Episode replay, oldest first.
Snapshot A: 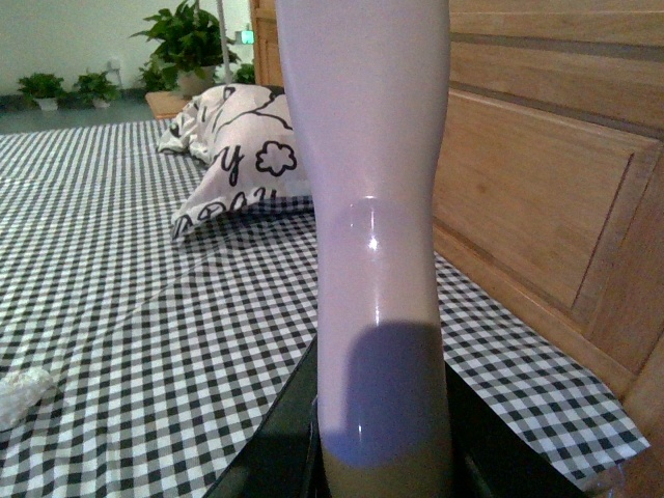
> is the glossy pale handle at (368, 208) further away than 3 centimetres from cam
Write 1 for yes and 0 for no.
1
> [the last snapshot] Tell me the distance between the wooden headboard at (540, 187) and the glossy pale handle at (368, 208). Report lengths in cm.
approx. 48.5 centimetres
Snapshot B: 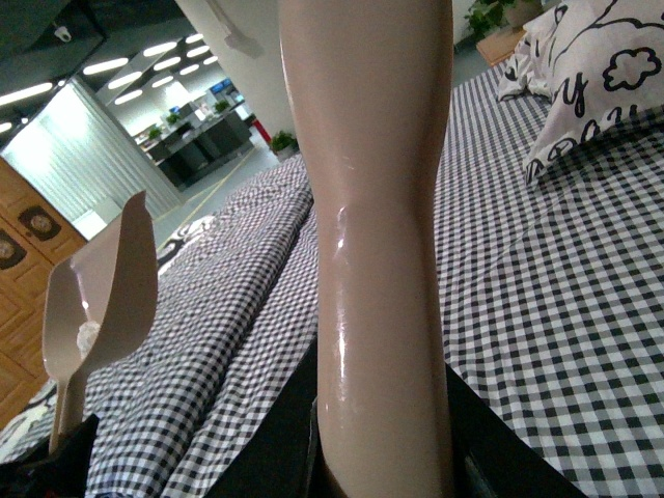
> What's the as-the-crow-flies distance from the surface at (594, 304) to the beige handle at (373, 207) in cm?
approx. 51.3 centimetres
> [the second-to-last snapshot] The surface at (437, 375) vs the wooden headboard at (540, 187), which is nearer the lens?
the surface at (437, 375)
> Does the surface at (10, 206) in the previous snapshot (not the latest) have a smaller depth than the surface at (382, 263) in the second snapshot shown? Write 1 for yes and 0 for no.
0
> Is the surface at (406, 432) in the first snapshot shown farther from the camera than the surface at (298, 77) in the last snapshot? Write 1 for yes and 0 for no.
0
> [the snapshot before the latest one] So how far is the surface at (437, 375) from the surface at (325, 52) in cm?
approx. 7.1 centimetres
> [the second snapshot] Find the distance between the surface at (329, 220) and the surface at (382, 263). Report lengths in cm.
approx. 1.4 centimetres
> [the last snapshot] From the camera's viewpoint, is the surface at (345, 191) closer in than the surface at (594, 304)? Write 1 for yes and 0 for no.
1
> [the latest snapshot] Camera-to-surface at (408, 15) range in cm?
approx. 8.5 centimetres
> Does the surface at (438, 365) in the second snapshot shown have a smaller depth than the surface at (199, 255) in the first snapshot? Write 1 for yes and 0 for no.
1
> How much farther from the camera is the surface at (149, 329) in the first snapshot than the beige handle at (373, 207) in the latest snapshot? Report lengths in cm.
44.2 centimetres
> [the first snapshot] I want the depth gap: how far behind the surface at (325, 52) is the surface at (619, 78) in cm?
approx. 30.5 centimetres
